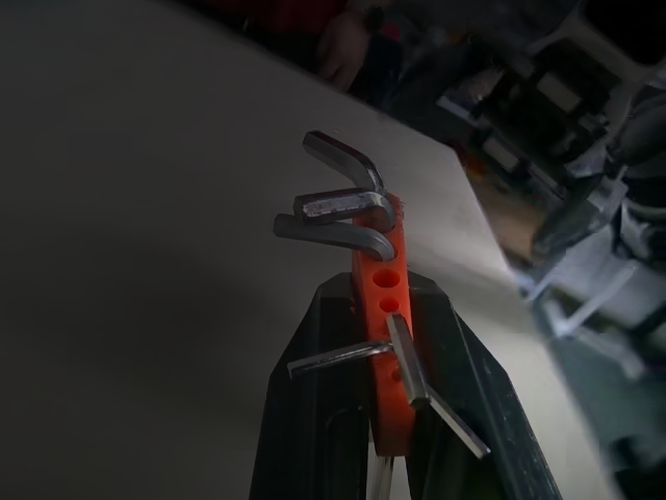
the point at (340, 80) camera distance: 77.1 centimeters
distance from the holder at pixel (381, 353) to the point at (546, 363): 28.2 centimeters
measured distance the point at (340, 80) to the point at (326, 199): 77.3 centimeters
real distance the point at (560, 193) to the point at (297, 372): 16.7 centimeters
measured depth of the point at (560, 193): 18.1 centimeters
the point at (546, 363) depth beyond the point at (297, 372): 23.5 centimeters
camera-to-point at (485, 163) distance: 18.6 centimeters
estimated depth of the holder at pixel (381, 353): 6.4 centimeters
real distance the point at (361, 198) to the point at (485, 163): 13.8 centimeters
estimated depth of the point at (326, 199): 6.8 centimeters
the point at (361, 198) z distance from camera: 6.8 centimeters
